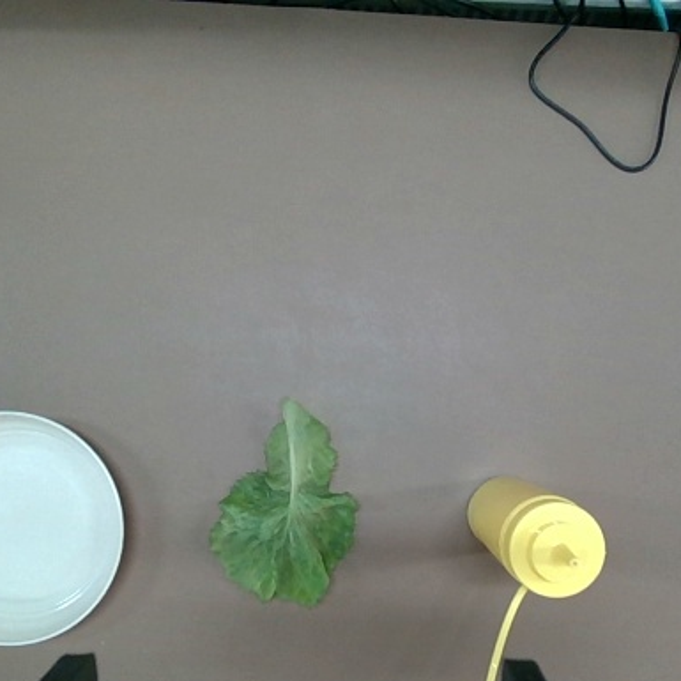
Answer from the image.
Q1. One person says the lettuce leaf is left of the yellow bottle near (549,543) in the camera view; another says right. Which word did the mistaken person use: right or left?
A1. Right.

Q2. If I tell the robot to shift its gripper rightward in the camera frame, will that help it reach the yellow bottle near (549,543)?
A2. Yes.

